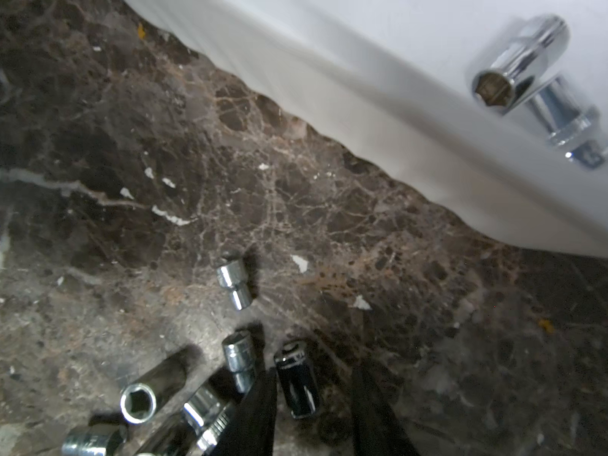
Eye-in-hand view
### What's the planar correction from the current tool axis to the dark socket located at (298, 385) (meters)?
0.005 metres to the left, 0.001 metres down

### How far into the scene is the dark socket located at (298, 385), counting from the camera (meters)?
0.094 metres

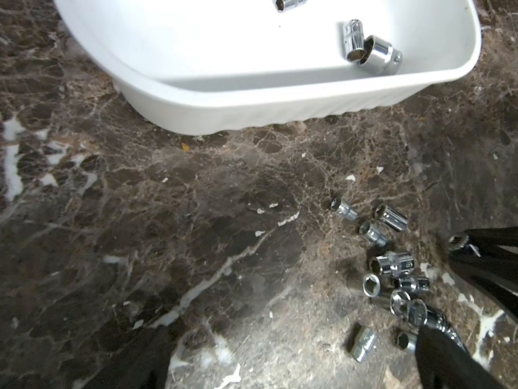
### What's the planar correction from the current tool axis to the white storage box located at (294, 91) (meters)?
0.002 metres to the left, 0.067 metres up

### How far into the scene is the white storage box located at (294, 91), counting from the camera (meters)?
0.126 metres

